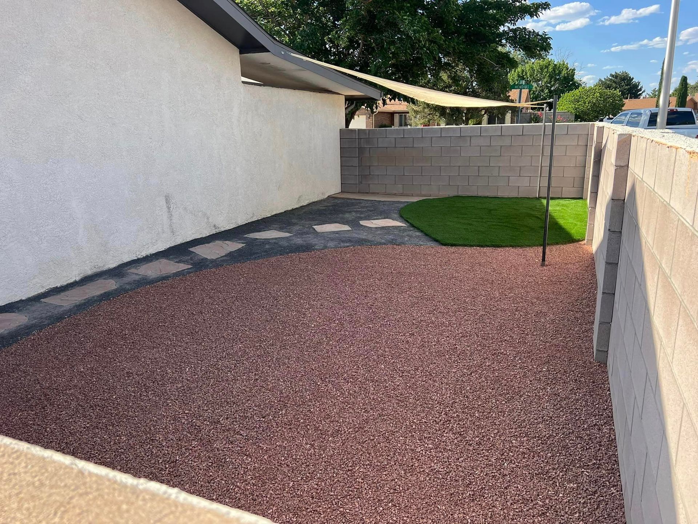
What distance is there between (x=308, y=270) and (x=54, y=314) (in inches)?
104

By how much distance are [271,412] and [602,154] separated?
231 inches

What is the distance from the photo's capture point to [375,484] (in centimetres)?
238

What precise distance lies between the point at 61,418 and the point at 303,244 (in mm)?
4471

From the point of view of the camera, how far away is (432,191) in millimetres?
11695

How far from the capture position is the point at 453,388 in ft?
10.6

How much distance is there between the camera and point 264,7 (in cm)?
1619

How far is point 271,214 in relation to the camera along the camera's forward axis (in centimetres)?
933

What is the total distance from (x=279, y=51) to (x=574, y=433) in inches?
275

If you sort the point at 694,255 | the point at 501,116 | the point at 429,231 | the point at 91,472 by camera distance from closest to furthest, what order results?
the point at 91,472 < the point at 694,255 < the point at 429,231 < the point at 501,116

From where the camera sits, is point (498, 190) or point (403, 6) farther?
point (403, 6)

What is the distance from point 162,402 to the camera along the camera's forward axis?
123 inches

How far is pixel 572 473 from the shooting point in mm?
2434

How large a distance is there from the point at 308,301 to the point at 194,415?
2.00 m

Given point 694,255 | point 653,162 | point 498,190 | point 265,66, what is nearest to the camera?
point 694,255

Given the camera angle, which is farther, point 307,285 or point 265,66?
point 265,66

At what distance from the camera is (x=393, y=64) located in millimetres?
14617

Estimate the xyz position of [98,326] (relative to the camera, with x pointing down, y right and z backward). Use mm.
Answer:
(564, -2199, -4316)

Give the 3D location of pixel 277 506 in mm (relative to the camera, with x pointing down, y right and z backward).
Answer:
(1122, -330, -2258)

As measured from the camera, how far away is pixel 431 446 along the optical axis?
2650mm

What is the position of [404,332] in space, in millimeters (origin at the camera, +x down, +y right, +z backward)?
(585, 460, -4105)

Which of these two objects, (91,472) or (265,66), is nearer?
(91,472)

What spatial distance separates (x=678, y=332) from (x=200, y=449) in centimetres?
229
